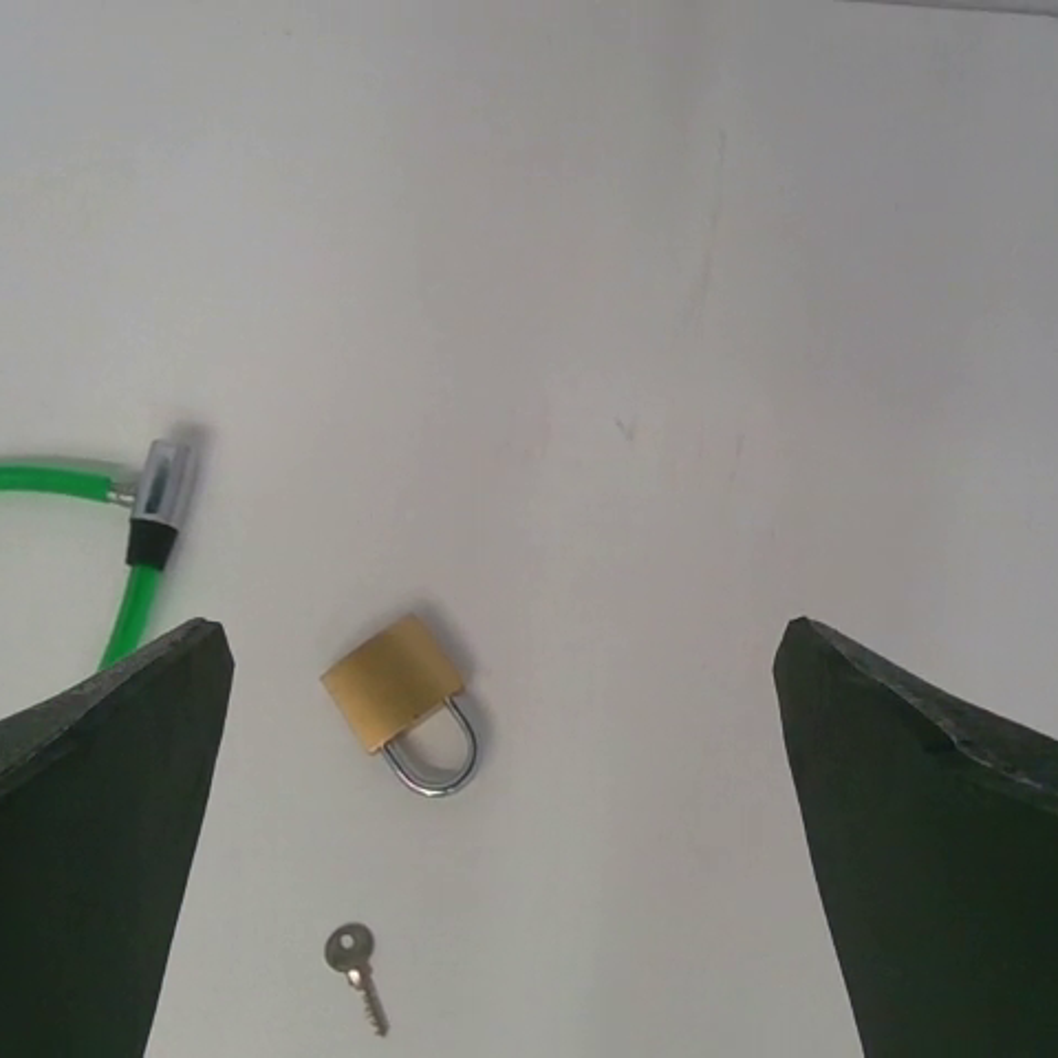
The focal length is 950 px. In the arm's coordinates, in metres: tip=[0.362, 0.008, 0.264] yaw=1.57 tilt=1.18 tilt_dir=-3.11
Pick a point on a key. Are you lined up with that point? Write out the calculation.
Key: at (347, 946)
Spot straight below the gripper: (563, 743)
Gap right in the image ≈ -0.088 m
Gap up in the image ≈ -0.080 m
Image right, in the arm's axes = (cos(yaw), sin(yaw)) = (cos(1.57), sin(1.57)) = (0.001, 1.000)
Image up, in the arm's axes = (-sin(yaw), cos(yaw)) = (-1.000, 0.001)
Move = gap right · image right + gap up · image up = -0.088 · (0.001, 1.000) + (-0.080) · (-1.000, 0.001) = (0.080, -0.088) m
Goal = tip + move = (0.362, 0.008) + (0.080, -0.088) = (0.442, -0.080) m
Distance to move = √(0.080² + (-0.088)²) = 0.119 m
Lined up (within 0.02 m)? 0.119 ≥ 0.02, so no
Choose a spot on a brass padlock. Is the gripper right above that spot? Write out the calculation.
Brass padlock: at (393, 682)
Spot straight below the gripper: (563, 743)
Gap right in the image ≈ -0.070 m
Gap up in the image ≈ 0.024 m
Image right, in the arm's axes = (cos(yaw), sin(yaw)) = (cos(1.57), sin(1.57)) = (0.001, 1.000)
Image up, in the arm's axes = (-sin(yaw), cos(yaw)) = (-1.000, 0.001)
Move = gap right · image right + gap up · image up = -0.070 · (0.001, 1.000) + 0.024 · (-1.000, 0.001) = (-0.024, -0.070) m
Goal = tip + move = (0.362, 0.008) + (-0.024, -0.070) = (0.338, -0.062) m
Distance to move = √((-0.024)² + (-0.070)²) = 0.074 m
Lined up (within 0.02 m)? 0.074 ≥ 0.02, so no
